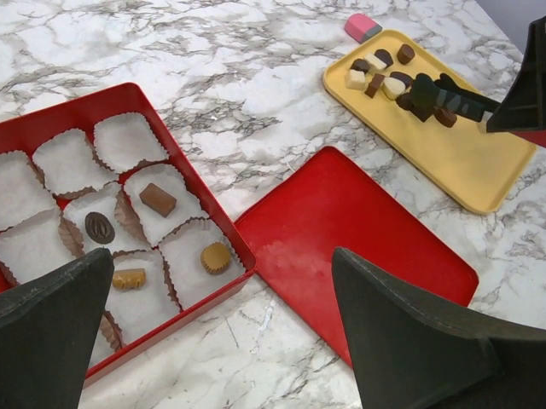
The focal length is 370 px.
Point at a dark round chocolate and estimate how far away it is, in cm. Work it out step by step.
Position in the image: (98, 227)
Endpoints: (88, 213), (108, 243)
Size in pixels = sqrt((108 - 88)^2 + (243 - 213)^2) = 36 px
True size: about 3.7 cm
Distance = focal length * true size / size in pixels = 370 * 3.7 / 36 = 38.0 cm
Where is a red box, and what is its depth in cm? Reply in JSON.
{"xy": [23, 132], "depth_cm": 37.0}
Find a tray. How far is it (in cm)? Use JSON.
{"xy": [470, 161], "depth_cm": 53.6}
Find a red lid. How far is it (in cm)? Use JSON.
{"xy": [329, 210], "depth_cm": 44.7}
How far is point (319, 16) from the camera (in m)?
0.627
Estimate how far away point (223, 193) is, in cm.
43.3
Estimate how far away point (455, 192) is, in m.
0.490
